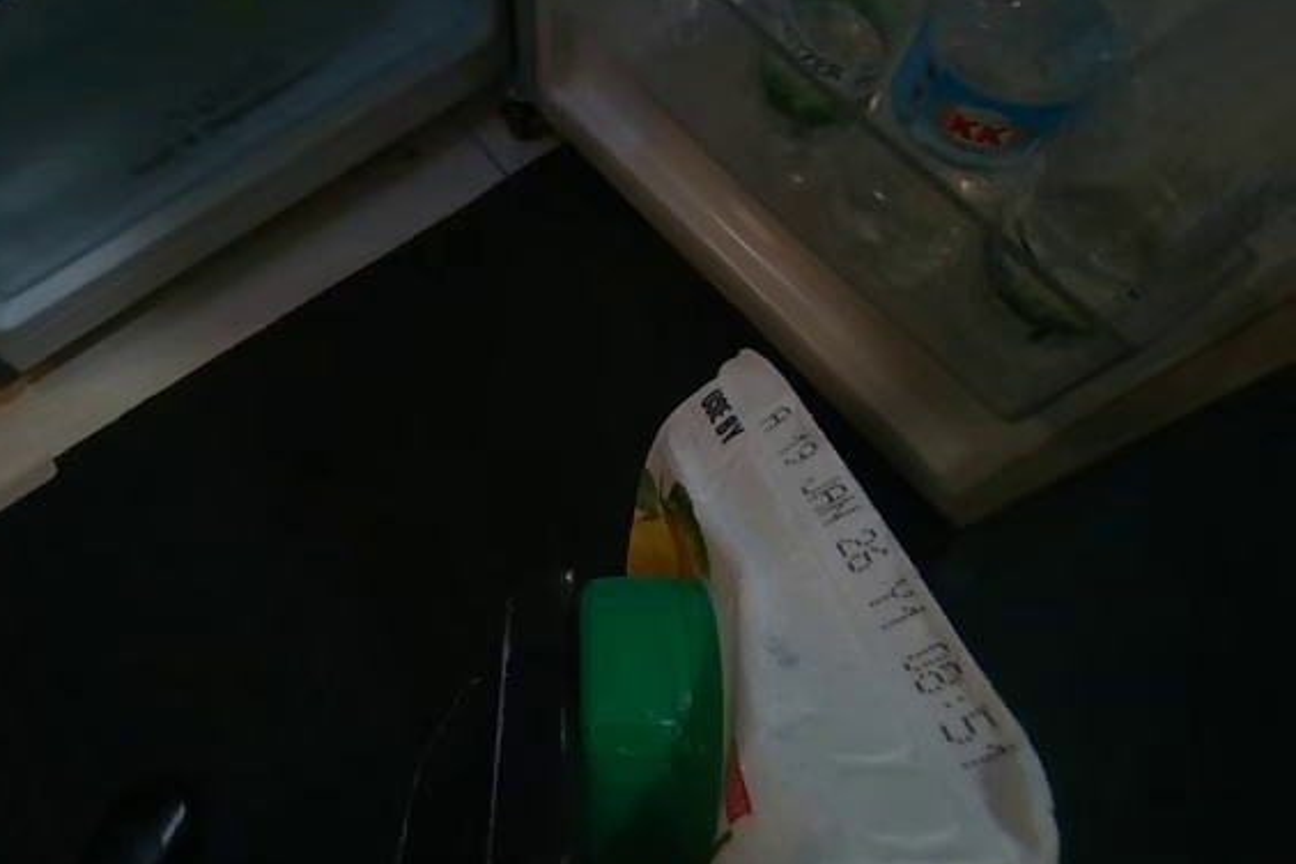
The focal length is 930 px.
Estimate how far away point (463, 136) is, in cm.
82.6
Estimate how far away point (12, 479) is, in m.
0.733
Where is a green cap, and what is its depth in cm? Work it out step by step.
Pixel: (649, 633)
Endpoints: (582, 730), (722, 730)
Apparent size = 722 - 582 = 140 px
Actual size: about 1.2 cm
Distance = focal length * actual size / apparent size = 930 * 1.2 / 140 = 8.0 cm
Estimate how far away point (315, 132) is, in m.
0.747
